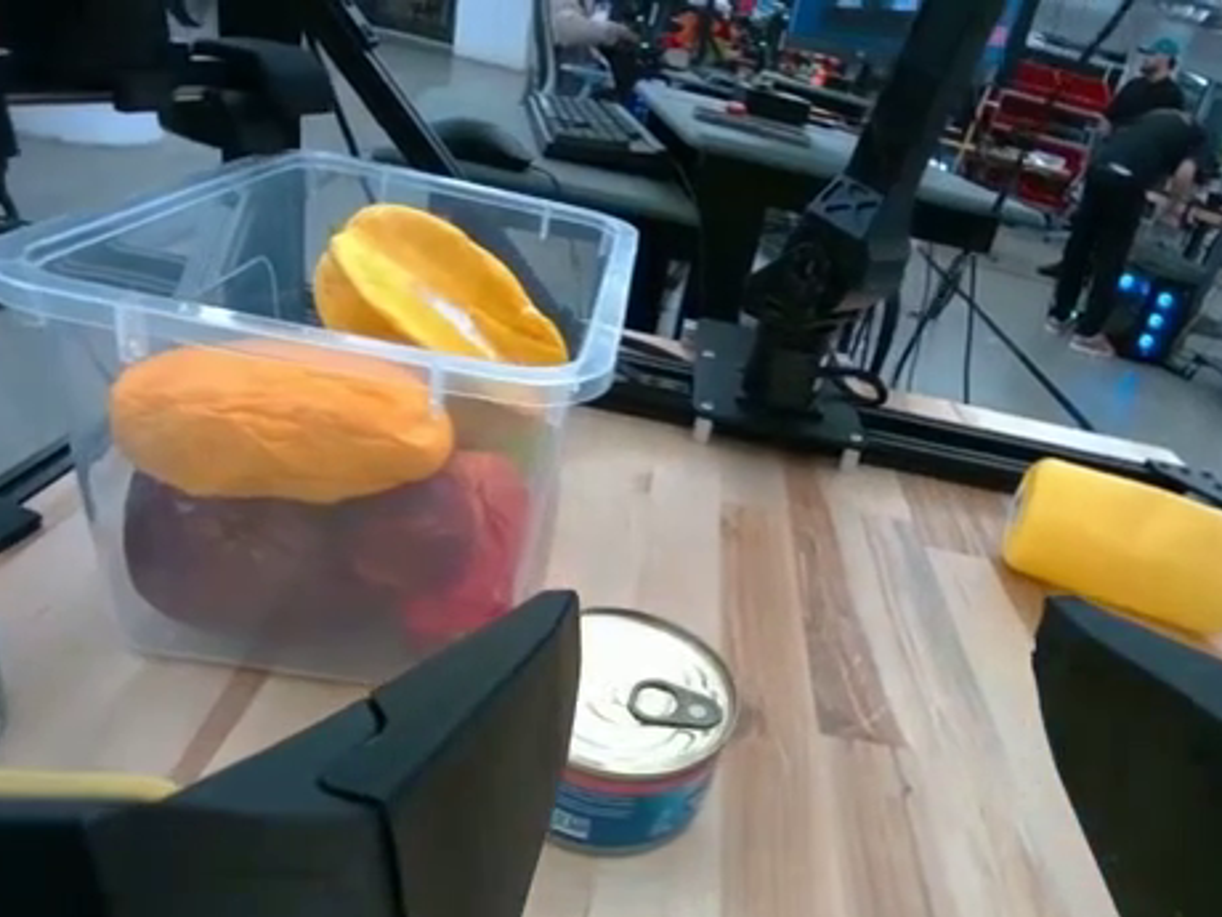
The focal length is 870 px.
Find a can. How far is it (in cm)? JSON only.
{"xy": [657, 692], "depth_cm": 31.5}
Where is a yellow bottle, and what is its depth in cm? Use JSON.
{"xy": [1111, 540], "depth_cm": 50.3}
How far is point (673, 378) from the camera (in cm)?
64.2
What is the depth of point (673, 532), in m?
0.490
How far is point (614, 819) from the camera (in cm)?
28.5
